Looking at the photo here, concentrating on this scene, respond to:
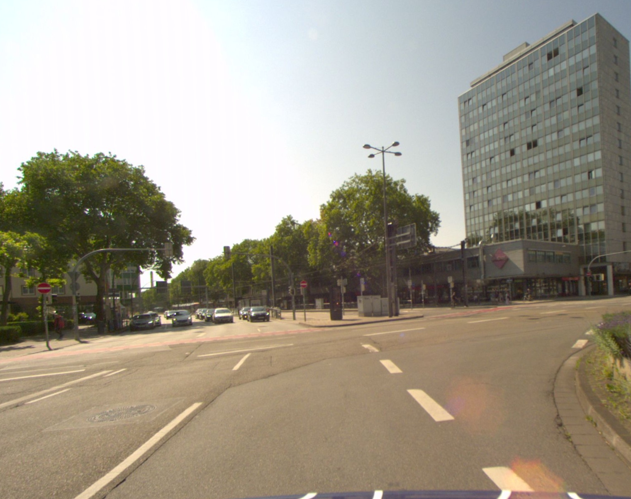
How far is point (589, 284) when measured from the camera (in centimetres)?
6343

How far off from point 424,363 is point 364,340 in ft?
17.2

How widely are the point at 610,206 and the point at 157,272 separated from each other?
6628cm

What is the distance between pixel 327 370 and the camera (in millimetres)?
8766

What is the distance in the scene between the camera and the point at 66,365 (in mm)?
13908

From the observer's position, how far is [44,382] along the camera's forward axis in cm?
1062

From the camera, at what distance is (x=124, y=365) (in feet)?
41.8

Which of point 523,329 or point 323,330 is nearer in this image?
point 523,329

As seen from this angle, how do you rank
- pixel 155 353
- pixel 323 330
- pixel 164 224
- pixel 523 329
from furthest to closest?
pixel 164 224 → pixel 323 330 → pixel 155 353 → pixel 523 329

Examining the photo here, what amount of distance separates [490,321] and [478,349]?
8504mm

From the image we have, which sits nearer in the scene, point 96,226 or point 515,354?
point 515,354

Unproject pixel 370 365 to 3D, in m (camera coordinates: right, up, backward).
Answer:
(1.38, -2.84, -8.91)

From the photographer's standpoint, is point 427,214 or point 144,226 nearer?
point 144,226

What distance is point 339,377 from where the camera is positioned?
25.7 ft

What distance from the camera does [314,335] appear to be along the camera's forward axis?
18142 mm

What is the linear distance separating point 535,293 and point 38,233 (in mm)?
61412

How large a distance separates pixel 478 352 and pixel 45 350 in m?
22.0

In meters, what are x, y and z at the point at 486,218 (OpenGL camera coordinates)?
(35.09, 6.54, -73.75)

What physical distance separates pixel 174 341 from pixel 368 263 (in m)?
42.0

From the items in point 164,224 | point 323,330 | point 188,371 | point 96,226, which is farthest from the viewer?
point 164,224

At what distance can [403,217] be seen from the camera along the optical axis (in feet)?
198

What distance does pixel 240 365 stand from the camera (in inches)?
407

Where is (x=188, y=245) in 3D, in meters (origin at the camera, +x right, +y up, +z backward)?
(-16.16, 0.17, -54.50)
